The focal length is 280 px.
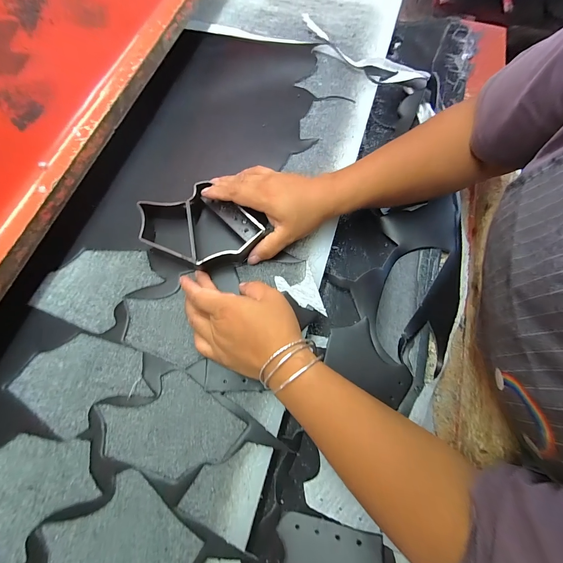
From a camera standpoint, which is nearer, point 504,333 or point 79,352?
point 504,333

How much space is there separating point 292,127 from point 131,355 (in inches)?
15.38

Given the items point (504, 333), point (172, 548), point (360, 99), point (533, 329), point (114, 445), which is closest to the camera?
point (533, 329)

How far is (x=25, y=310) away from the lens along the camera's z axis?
1.035 feet

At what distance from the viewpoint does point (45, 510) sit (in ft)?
0.829

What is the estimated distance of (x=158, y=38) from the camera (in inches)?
15.37

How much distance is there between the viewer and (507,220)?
0.234 meters

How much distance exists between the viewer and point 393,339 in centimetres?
34.8

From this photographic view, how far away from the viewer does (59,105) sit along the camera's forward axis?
0.305 meters

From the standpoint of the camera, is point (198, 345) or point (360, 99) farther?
point (360, 99)

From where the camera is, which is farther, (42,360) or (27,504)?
(42,360)

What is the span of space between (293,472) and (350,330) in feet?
0.566

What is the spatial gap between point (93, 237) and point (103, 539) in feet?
1.043

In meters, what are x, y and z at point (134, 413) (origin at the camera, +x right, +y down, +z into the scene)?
(-0.153, 0.136, 0.286)

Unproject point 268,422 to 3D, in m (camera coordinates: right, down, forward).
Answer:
(-0.014, 0.147, 0.288)

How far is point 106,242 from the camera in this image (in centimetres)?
35.2

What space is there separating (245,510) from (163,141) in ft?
1.624

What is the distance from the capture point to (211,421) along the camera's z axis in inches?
11.34

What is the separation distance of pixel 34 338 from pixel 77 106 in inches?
10.66

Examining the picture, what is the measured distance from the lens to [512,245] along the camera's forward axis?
0.217 m

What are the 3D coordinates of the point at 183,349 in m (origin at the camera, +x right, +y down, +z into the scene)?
(-0.110, 0.076, 0.311)

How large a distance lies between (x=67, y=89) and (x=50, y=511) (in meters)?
0.433

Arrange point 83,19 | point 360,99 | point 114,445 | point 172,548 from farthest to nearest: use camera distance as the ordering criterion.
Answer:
1. point 360,99
2. point 83,19
3. point 114,445
4. point 172,548
